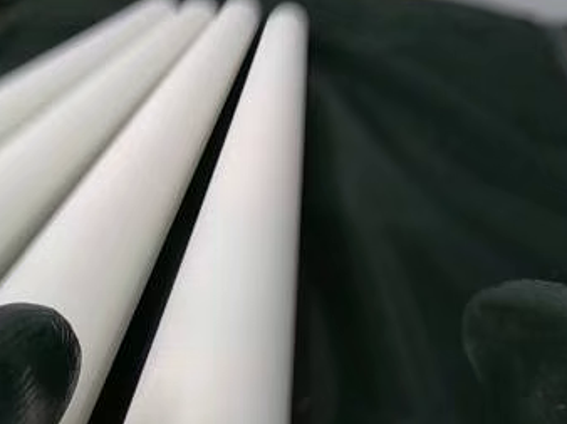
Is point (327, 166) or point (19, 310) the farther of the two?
point (327, 166)

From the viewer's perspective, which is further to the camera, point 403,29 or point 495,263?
point 403,29

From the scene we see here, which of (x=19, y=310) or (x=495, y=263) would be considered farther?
(x=495, y=263)

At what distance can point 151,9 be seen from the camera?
1.267 feet

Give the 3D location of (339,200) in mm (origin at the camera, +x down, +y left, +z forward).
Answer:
(-4, -19, 247)

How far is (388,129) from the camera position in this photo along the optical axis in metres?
0.301

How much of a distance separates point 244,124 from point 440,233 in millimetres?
85

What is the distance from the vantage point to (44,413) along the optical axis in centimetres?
8.6

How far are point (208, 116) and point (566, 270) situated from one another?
138 millimetres

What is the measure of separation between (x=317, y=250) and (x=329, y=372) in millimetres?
55

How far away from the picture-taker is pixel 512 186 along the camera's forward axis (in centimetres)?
26.4

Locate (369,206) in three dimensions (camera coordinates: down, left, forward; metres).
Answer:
(-0.002, -0.030, 0.243)

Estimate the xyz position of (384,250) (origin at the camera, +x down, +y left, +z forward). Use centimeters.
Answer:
(1.2, -3.2, 22.1)

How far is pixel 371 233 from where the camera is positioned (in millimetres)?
229

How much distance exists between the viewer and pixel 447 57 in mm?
380

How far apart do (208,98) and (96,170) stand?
8.3 centimetres

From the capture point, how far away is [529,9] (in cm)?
44.1

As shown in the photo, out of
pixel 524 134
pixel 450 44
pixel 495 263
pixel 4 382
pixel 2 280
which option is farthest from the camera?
pixel 450 44

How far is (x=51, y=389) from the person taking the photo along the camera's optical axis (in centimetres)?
8.7

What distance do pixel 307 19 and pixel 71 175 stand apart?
0.843ft

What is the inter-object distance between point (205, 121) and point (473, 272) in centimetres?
11.4

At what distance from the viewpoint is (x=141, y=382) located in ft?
0.486

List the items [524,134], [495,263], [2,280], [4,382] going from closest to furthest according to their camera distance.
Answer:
[4,382], [2,280], [495,263], [524,134]
